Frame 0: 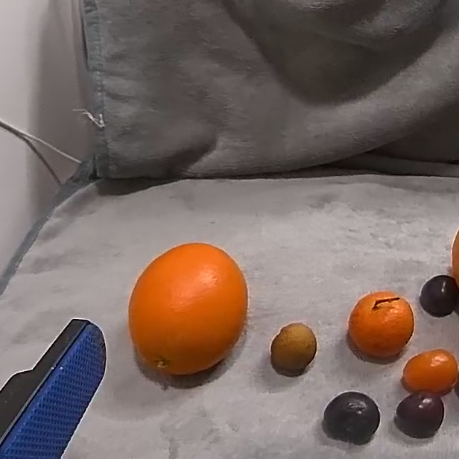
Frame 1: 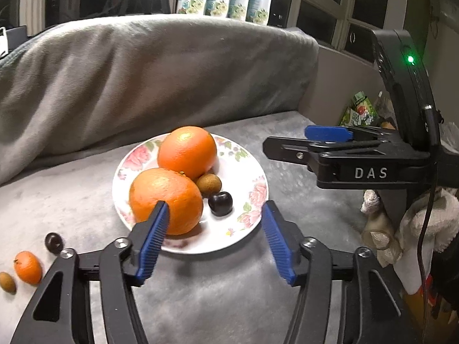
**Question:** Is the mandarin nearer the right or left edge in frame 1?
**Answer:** left

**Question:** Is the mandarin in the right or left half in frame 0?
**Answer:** right

